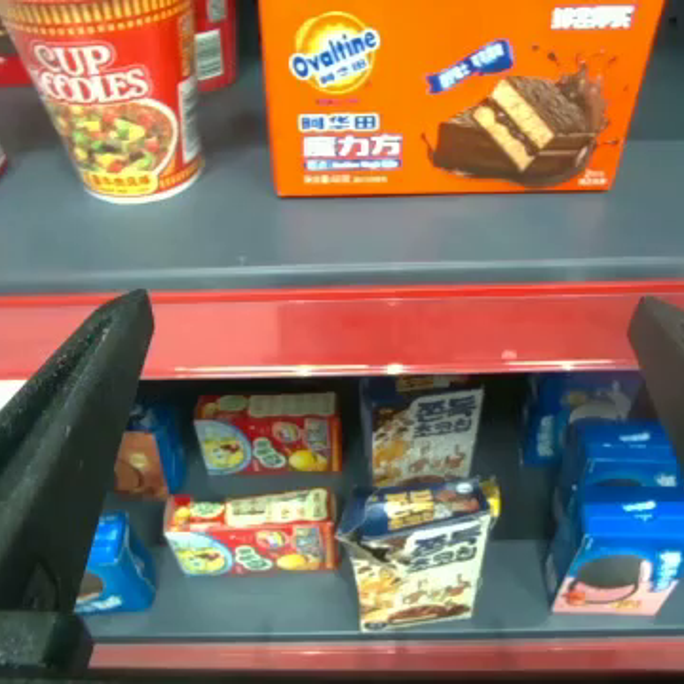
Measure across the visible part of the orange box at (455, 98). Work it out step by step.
Real size ≈ 17.2 cm
Edges: (266, 98), (637, 98)
Size in the image = 637 - 266 = 371 px
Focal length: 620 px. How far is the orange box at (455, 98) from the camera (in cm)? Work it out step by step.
Distance from the camera = focal length * real size / size in the image = 620 * 17.2 / 371 = 28.7 cm
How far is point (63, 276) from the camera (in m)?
0.279
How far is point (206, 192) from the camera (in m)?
0.328
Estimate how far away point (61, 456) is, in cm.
8.8
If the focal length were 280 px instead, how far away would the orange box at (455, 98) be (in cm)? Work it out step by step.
Distance from the camera = focal length * real size / size in the image = 280 * 17.2 / 371 = 13.0 cm
